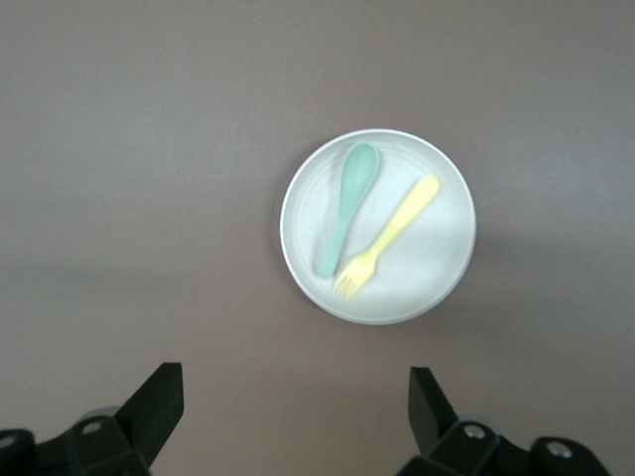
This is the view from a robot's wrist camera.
Prompt: If this photo were printed on thin paper and viewed from the back against a light, which side would the plate seen at (422, 267) be on, left or right?
Response: Left

Prompt: Between saying the plate seen at (422, 267) is on the photo's right and saying it is on the photo's left, which is the mistake, the first or the second?
Response: The second

